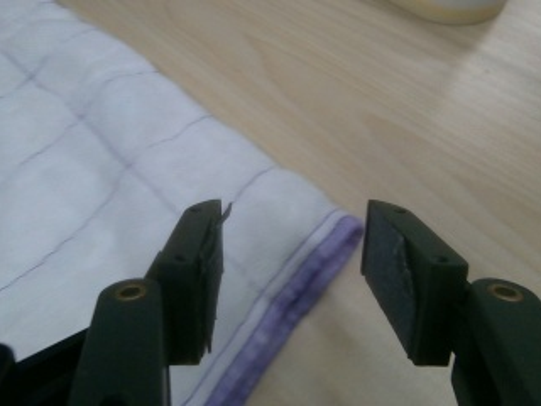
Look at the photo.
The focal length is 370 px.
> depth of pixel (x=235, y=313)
14.3 centimetres
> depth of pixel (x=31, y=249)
15.8 centimetres
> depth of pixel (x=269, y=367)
13.4 centimetres
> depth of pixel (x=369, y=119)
18.5 centimetres
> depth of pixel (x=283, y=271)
15.0 centimetres
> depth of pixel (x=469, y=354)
6.8 centimetres
